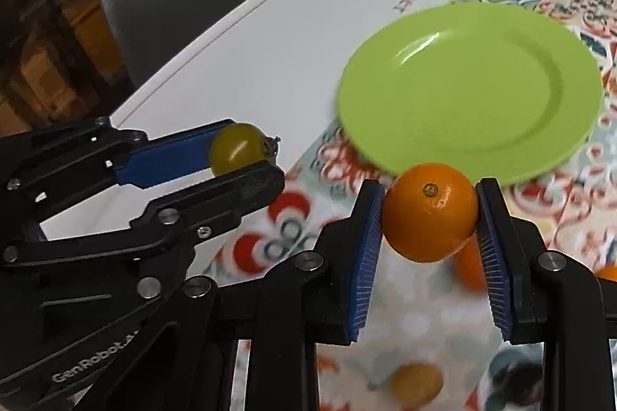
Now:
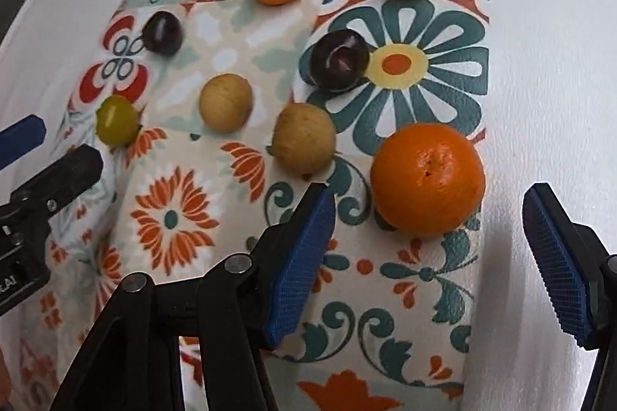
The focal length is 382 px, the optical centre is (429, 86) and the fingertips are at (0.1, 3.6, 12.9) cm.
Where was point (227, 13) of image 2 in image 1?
[424, 270]
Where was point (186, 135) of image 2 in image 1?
[362, 381]
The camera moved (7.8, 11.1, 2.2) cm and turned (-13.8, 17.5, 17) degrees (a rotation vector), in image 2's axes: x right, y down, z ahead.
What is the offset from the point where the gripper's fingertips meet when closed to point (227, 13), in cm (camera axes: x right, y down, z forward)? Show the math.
Same point in image 1: (424, 270)
Lens distortion: too large to triangulate
Estimated depth ~ 20.9 cm
Right of the camera ~ -12.4 cm
Down from the camera ~ -4.5 cm
Offset = (right, down, depth) - fingertips = (-12.4, -4.5, 20.9) - (0.1, 3.6, 12.9) = (-12.5, -8.1, 8.0) cm
If I closed now, would that point be between the fingertips? no
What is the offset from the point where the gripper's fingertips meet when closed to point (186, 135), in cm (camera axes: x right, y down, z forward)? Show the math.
Same point in image 1: (362, 381)
Lens distortion: too large to triangulate
Estimated depth ~ 16.7 cm
Right of the camera ~ -12.6 cm
Down from the camera ~ 2.5 cm
Offset = (right, down, depth) - fingertips = (-12.6, 2.5, 16.7) - (0.1, 3.6, 12.9) = (-12.7, -1.1, 3.8) cm
If I closed now, would that point be between the fingertips? no
